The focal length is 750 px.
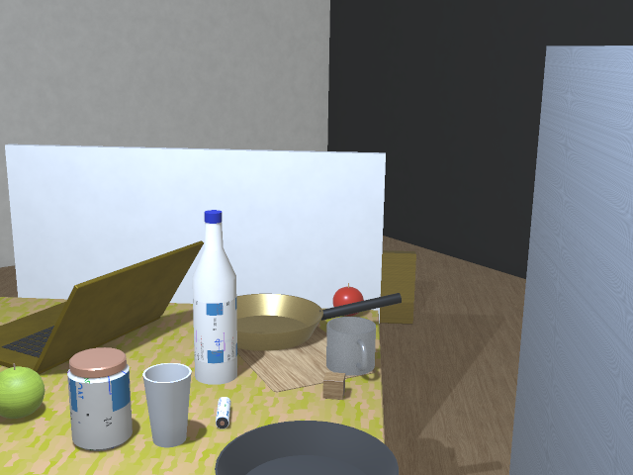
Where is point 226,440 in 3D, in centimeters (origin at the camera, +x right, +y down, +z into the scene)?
(-13.5, 30.5, 113.3)

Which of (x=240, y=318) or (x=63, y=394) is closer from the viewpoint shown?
(x=63, y=394)

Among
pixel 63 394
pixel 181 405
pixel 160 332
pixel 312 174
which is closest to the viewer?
pixel 181 405

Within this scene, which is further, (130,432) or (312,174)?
(312,174)

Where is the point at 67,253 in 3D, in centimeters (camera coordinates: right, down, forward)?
(-64.3, 4.2, 194.7)

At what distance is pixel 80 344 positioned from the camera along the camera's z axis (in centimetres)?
140.5

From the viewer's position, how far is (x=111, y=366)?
1.076 m

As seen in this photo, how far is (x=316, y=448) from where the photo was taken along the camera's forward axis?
109.0 centimetres

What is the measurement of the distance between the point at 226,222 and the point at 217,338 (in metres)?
0.640

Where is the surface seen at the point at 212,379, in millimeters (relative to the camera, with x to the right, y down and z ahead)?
(-182, 248, 1316)

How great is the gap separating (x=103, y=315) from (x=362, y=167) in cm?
74.7

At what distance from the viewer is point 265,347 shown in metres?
1.457

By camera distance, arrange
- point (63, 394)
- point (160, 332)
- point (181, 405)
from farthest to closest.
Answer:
point (160, 332), point (63, 394), point (181, 405)

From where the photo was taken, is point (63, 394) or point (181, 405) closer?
point (181, 405)

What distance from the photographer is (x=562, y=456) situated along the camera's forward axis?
4.415 ft

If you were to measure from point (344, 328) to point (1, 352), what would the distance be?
0.645 m

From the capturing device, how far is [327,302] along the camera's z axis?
76.16 inches

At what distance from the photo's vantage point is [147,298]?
4.934 ft

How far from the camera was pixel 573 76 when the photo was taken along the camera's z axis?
4.425ft

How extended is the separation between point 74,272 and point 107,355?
91.0cm

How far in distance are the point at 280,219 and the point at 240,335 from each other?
0.507 meters

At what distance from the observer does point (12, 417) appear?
116.8 cm

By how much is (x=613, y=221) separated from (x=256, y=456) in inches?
24.45
